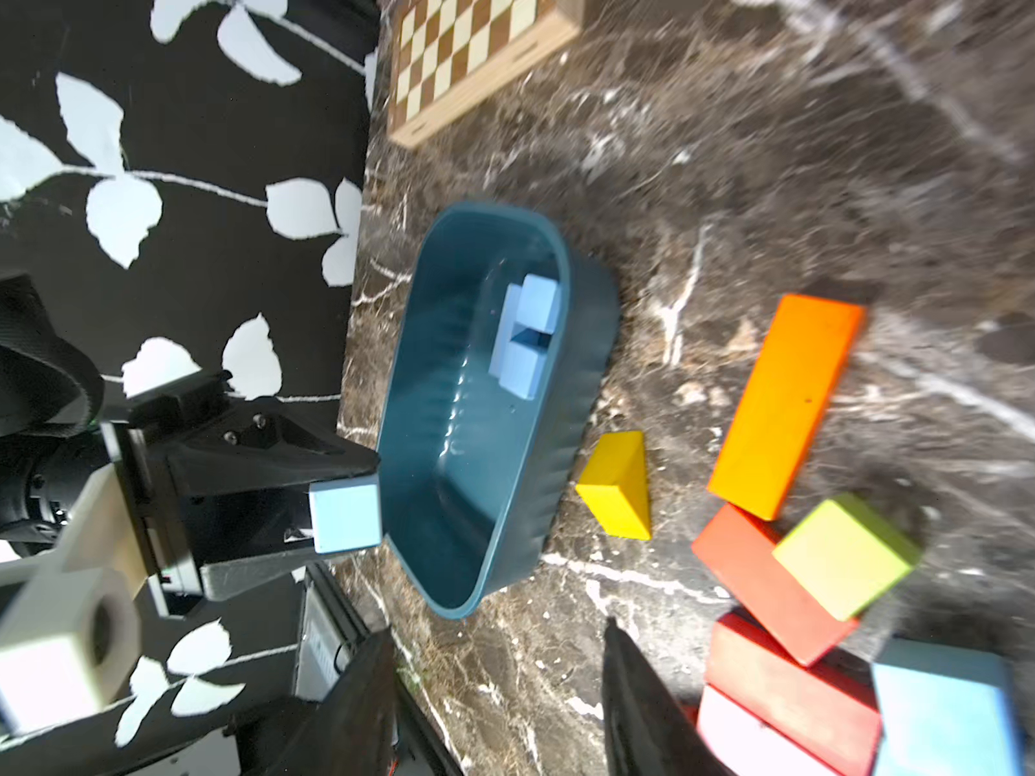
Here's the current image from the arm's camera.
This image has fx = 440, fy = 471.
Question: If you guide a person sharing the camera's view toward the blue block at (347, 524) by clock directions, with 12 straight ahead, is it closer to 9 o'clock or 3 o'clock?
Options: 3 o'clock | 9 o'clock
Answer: 9 o'clock

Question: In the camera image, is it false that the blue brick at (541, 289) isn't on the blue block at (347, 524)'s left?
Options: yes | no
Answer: no

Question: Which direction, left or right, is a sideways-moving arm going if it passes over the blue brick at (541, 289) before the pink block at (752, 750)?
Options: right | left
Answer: right

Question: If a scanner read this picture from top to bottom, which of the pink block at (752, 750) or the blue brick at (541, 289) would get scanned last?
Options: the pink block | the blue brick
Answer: the pink block

